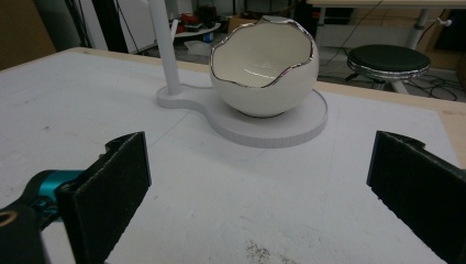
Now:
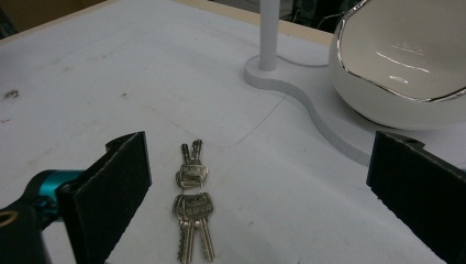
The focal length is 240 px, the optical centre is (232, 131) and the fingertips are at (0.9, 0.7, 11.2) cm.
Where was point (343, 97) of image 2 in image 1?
[227, 102]
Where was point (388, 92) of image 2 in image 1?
[243, 87]
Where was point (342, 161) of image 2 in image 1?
[230, 145]
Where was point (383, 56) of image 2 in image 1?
[248, 71]
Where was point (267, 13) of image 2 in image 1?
[165, 54]
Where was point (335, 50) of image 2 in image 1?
[209, 67]
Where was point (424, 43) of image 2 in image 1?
[273, 60]
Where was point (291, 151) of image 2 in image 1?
[192, 145]
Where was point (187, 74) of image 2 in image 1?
[108, 106]
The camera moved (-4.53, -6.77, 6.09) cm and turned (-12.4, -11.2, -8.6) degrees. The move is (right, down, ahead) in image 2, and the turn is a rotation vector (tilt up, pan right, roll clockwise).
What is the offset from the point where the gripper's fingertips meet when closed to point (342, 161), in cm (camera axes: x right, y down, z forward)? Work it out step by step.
In image 1: (230, 145)
Lens distortion: small
Without the rotation = (230, 145) rotated by (12.4, 11.2, 8.6) degrees = (280, 96)
Parallax in y = 96 - 161 = -65 px
Pixels from centre = 96 - 131 = -35 px
Depth = (focal length * move down - pixels from centre * move ahead) / parallax = (240 * (-6.77) - (-35) * 6.09) / (-65) = (-1624.8 - (-213.15)) / (-65) = -1411.65 / (-65) = 21.7 cm
Right of the camera = (x - centre x) * depth / focal length = (342 - 232) * 21.7 / 240 = 9.9 cm
Down from the camera = (y - centre y) * depth / focal length = (161 - 131) * 21.7 / 240 = 2.7 cm
Offset = (right, down, depth) - fingertips = (9.9, 2.7, 21.7) - (0.9, 0.7, 11.2) = (9.0, 2.0, 10.5) cm
Between the fingers? no
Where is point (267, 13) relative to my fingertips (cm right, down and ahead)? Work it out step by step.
In image 1: (165, 54)
Lens distortion: small
Without the rotation = (165, 54) rotated by (12.4, 11.2, 8.6) degrees = (226, -12)
Parallax in x = 226 - 267 = -41 px
Pixels from centre = 226 - 232 = -6 px
Depth = (focal length * move right - pixels from centre * move ahead) / parallax = (240 * (-4.53) - (-6) * 6.09) / (-41) = (-1087.2 - (-36.54)) / (-41) = -1050.66 / (-41) = 25.6 cm
Right of the camera = (x - centre x) * depth / focal length = (267 - 232) * 25.6 / 240 = 3.7 cm
Down from the camera = (y - centre y) * depth / focal length = (13 - 131) * 25.6 / 240 = -12.6 cm
Offset = (right, down, depth) - fingertips = (3.7, -12.6, 25.6) - (0.9, 0.7, 11.2) = (2.8, -13.3, 14.4) cm
Between the fingers? no
